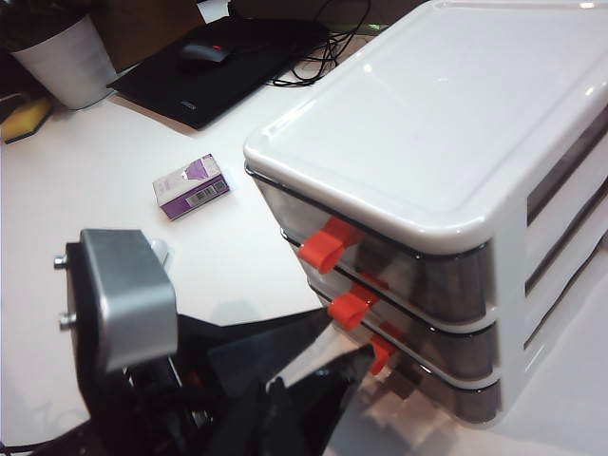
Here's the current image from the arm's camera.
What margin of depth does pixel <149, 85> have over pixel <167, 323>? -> 0.615 m.
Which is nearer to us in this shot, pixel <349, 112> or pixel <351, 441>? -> Pixel <349, 112>.
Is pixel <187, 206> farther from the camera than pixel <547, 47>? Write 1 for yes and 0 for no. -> 1
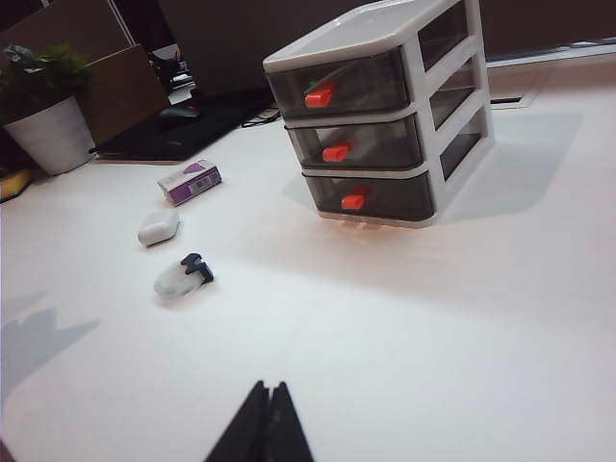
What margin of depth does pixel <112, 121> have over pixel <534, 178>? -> 0.699 m.
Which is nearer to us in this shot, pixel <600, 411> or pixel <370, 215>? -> Pixel <600, 411>.
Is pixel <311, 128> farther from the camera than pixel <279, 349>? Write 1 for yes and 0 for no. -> 1
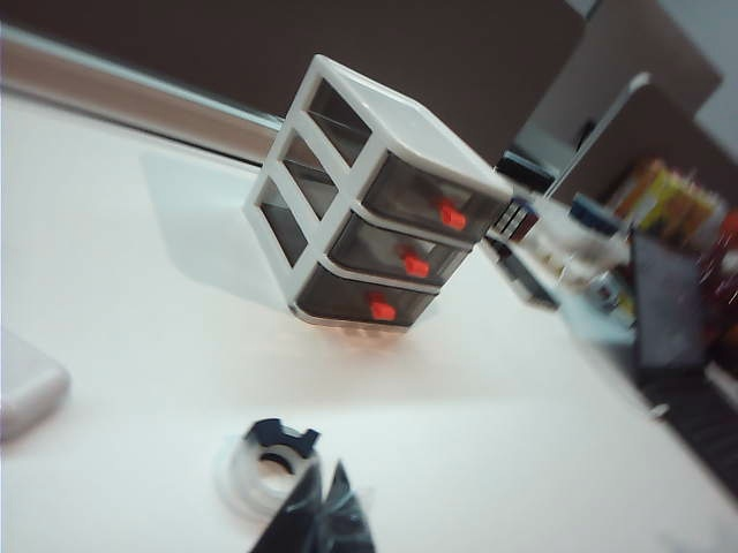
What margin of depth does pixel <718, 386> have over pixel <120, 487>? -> 0.666 m.
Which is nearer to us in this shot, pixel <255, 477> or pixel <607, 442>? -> Pixel <255, 477>.
